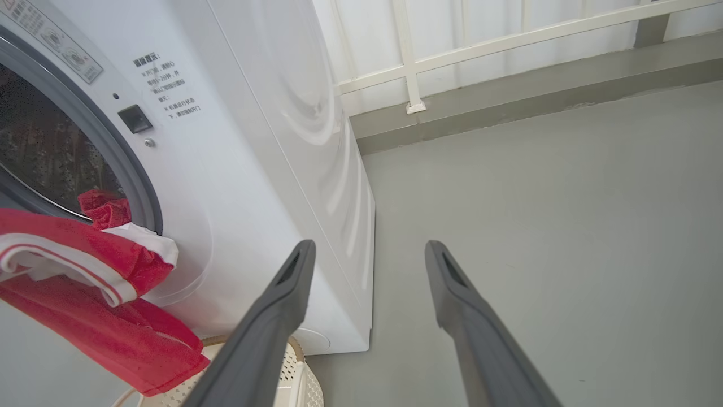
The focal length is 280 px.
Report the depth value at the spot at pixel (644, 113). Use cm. The spot at pixel (644, 113) sits about 71.6 cm away.
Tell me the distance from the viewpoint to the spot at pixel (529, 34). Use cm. I'd estimate 83.5 cm.
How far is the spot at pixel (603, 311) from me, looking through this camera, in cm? The depth is 41.5 cm.
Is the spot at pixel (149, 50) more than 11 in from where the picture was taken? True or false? False.
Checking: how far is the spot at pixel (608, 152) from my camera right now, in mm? It's roughly 661 mm from the lens.
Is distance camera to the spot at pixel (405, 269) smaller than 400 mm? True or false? False.
